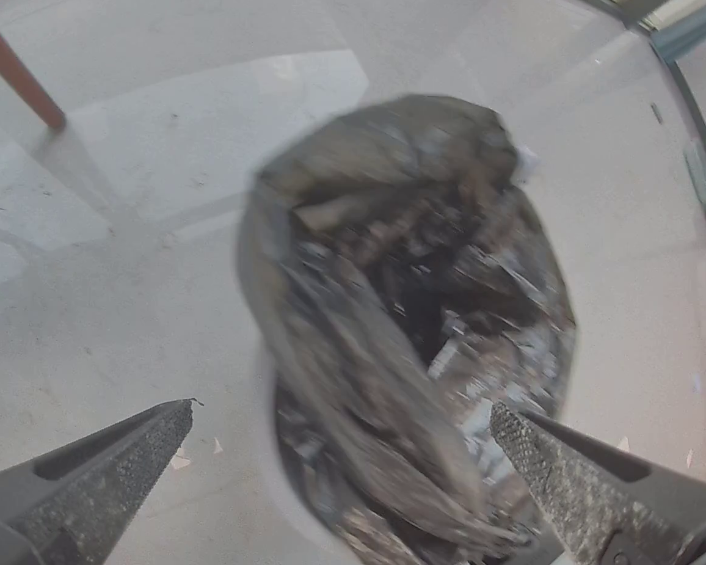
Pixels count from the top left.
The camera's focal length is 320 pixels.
What's the camera's distance to point (543,163)?
616 mm

Could you work out the distance between point (50,127) and point (280,77)?
339 mm

What is the distance between the camera and point (50,127)?
281 mm

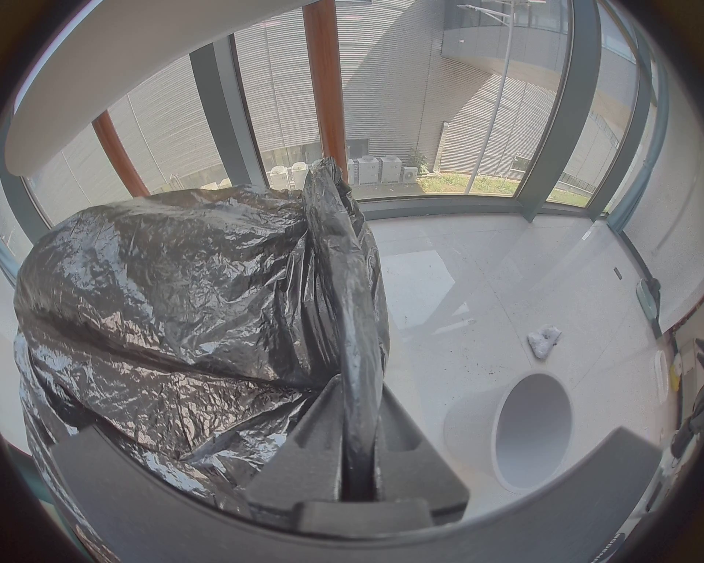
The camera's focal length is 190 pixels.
What's the camera's distance to point (434,188)?
817 mm

Could you work out the distance between point (434,260) and point (380,221)?
291 mm

What is the distance between the camera and point (463,239)?
773 mm

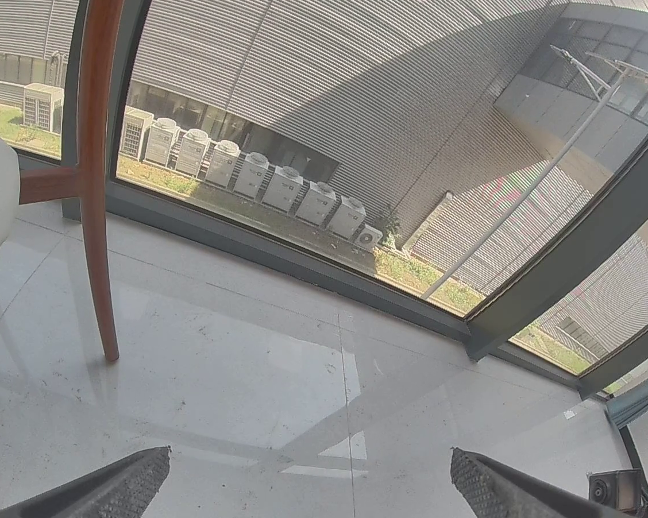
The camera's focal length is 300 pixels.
What's the camera's distance to point (339,226)?
912 mm

Could you work out the distance between point (106,83) and point (74,460)?
527 mm

What is the distance between the camera and point (427,458)?
678 mm

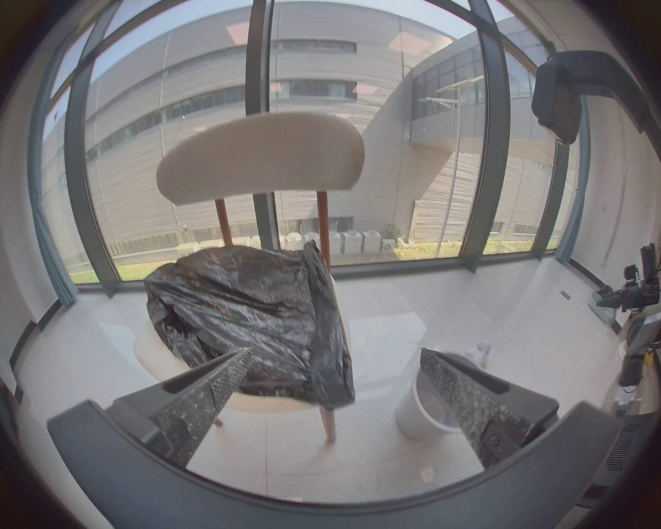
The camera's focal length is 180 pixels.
What's the camera's distance to point (188,148)?
268 mm

Could you work out the distance between point (316,426) and point (208,317)?
508 mm

What is the distance between the camera and point (230,324)?
208 mm

